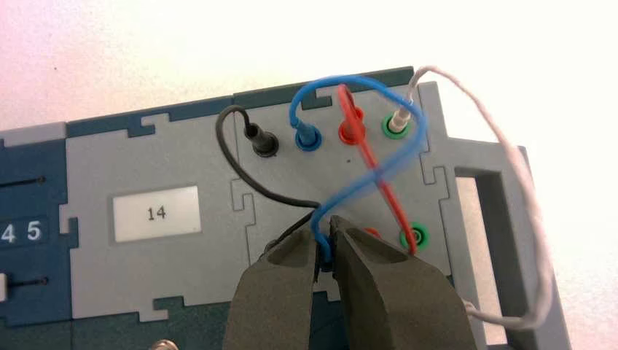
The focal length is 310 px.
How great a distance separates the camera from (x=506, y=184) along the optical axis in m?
0.155

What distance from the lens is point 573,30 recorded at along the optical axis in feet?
0.715

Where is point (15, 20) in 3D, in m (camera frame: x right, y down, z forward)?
(-0.271, -0.148, 0.291)

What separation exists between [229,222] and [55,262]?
0.099 m

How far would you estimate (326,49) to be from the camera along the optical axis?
0.247m

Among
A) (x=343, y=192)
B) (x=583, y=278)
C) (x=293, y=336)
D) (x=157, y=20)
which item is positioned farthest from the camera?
(x=157, y=20)

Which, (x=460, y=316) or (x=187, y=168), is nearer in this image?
(x=460, y=316)

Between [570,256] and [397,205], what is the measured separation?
5.73 inches

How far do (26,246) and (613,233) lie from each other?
360 mm

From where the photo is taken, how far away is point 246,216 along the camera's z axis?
0.164 m

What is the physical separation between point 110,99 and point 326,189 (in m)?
0.226

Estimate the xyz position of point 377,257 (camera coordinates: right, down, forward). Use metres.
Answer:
(0.023, 0.025, 0.095)

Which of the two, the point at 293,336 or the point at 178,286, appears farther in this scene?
the point at 178,286

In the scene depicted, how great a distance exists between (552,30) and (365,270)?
247 millimetres

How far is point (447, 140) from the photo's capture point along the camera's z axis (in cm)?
16.0

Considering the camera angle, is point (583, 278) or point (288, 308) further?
point (583, 278)

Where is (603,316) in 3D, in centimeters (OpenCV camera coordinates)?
(19.8, 9.3, 20.5)

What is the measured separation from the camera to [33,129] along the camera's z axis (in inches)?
7.00

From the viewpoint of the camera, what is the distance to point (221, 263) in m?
0.162

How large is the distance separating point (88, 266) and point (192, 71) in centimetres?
17.2

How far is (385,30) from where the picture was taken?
24.0 cm

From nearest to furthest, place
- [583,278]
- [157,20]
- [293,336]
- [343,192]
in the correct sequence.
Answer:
[293,336] < [343,192] < [583,278] < [157,20]

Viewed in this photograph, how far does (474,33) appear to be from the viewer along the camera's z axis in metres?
0.228
